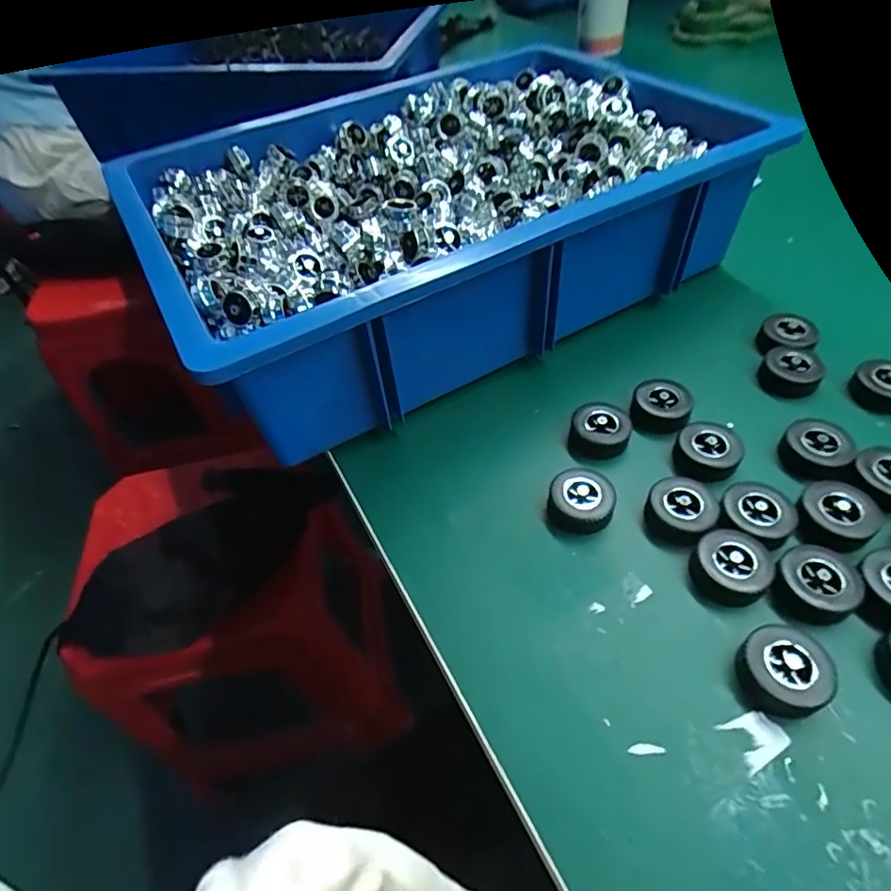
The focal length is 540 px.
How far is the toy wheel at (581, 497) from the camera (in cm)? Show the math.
Opposite edges: (547, 501), (616, 501)
True size ≈ 4.1 cm
Size in pixels = 616 - 547 = 69 px
Distance = focal length × true size / size in pixels = 540 × 4.1 / 69 = 32.1 cm
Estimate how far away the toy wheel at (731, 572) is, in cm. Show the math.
Opposite edges: (688, 568), (775, 568)
True size ≈ 4.6 cm
Size in pixels = 775 - 688 = 87 px
Distance = focal length × true size / size in pixels = 540 × 4.6 / 87 = 28.6 cm
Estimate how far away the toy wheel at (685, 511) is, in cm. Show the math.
Opposite edges: (643, 511), (719, 511)
True size ≈ 4.4 cm
Size in pixels = 719 - 643 = 76 px
Distance = focal length × true size / size in pixels = 540 × 4.4 / 76 = 31.3 cm
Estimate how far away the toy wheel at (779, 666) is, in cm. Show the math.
Opposite edges: (735, 671), (837, 672)
True size ≈ 4.8 cm
Size in pixels = √((837 - 735)² + (672 - 671)²) = 102 px
Distance = focal length × true size / size in pixels = 540 × 4.8 / 102 = 25.4 cm
